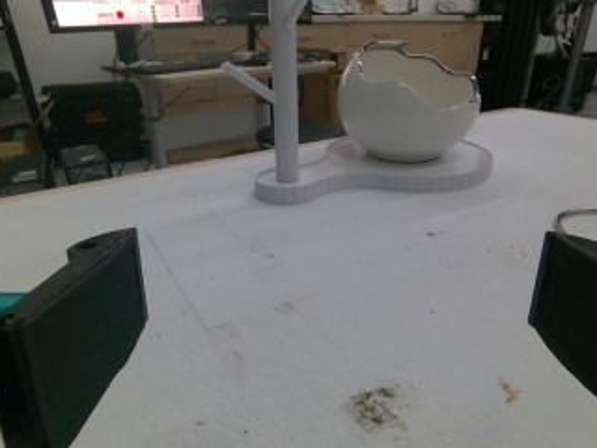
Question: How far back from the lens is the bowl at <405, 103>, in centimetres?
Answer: It's roughly 34.7 centimetres from the lens.

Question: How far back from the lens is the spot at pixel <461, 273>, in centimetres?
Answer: It's roughly 23.5 centimetres from the lens.

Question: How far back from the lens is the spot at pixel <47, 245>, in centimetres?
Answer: It's roughly 27.4 centimetres from the lens.

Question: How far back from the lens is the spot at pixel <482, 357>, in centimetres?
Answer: It's roughly 17.2 centimetres from the lens.

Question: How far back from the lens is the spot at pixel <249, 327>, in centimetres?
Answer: It's roughly 19.1 centimetres from the lens.

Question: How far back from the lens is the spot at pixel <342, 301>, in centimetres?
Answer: It's roughly 21.1 centimetres from the lens.

